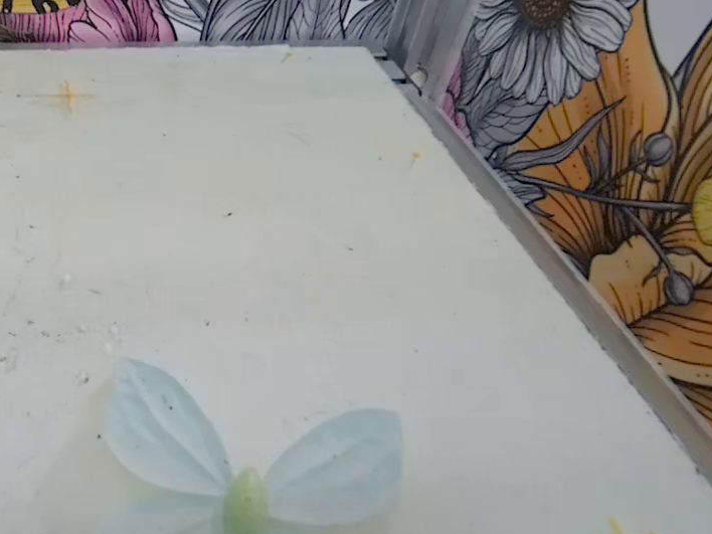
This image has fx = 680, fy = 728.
depth of the spot at pixel <427, 180>: 37 cm.
larger camera distance the spot at pixel <597, 63> or the spot at pixel <198, 178>: The spot at pixel <597, 63>.
camera range to the spot at pixel <277, 227>: 31 cm.
distance from camera to the spot at pixel <368, 411>: 26 cm.
the spot at pixel <285, 6> depth: 47 cm.
distance from camera to the spot at pixel <693, 437>: 29 cm.
